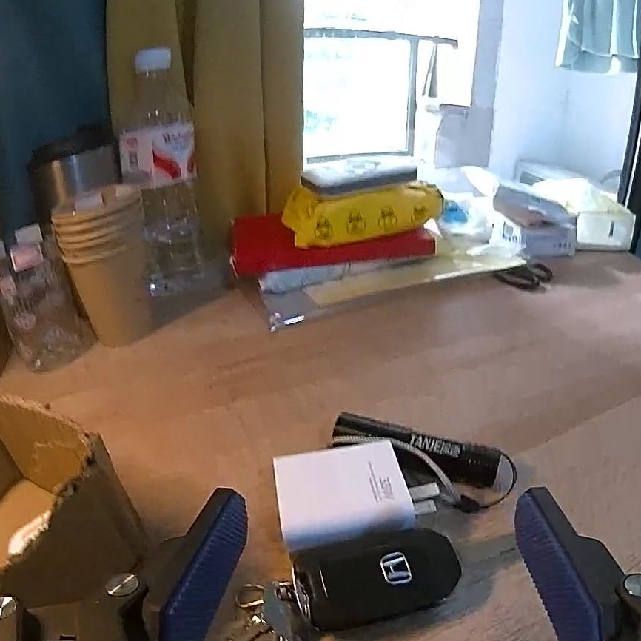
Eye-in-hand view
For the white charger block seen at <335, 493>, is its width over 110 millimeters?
No
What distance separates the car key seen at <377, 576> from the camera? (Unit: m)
0.165 meters
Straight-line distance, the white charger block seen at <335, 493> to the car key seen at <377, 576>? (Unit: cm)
4.0 centimeters
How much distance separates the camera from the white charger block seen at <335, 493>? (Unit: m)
0.187 meters
